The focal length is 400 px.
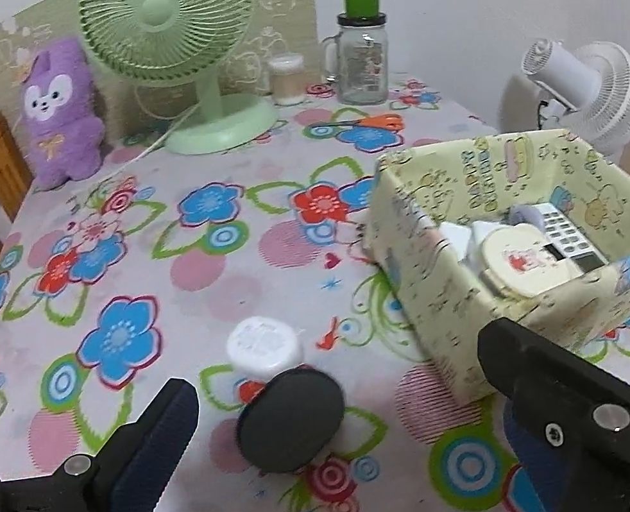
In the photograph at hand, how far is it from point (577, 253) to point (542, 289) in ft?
0.248

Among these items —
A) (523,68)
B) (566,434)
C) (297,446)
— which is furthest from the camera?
(523,68)

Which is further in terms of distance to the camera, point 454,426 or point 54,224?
point 54,224

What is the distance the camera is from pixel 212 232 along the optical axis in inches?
14.97

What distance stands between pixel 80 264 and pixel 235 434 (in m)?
0.277

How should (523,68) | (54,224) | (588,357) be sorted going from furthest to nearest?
(523,68) → (54,224) → (588,357)

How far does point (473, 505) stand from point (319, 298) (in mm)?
187

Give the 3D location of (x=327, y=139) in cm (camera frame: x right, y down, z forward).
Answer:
(1.5, -15.0, 49.3)

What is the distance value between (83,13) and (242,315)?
387mm

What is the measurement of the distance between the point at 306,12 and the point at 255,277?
0.490 m

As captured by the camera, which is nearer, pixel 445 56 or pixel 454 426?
pixel 454 426

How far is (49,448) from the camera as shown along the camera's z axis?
0.737 feet

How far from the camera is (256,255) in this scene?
0.348m

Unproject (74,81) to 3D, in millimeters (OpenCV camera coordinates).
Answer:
(-354, -255, 455)

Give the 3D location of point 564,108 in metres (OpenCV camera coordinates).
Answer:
(0.505, -0.314, 0.654)

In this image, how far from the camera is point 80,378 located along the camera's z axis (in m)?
0.270

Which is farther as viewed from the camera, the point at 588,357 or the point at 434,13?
the point at 434,13

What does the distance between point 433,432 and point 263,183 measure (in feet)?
1.028

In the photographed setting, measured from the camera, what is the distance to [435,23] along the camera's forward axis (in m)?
0.639

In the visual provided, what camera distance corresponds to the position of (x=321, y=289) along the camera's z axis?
0.312 meters

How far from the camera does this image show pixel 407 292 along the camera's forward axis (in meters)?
0.260

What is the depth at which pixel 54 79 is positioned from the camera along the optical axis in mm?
443

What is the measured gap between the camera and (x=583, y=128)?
62.5cm
